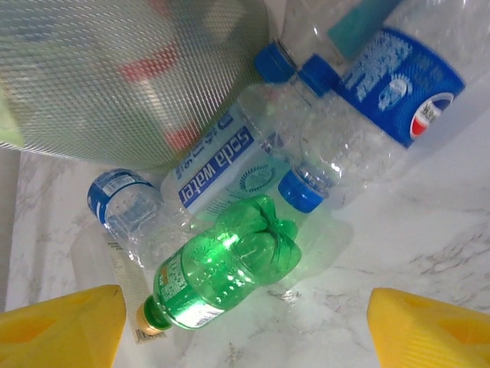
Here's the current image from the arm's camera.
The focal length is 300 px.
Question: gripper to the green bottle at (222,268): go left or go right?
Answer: Left, no doubt.

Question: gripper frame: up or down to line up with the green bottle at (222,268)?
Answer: Move down.

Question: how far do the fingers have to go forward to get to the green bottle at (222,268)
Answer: Still 8.8 cm.

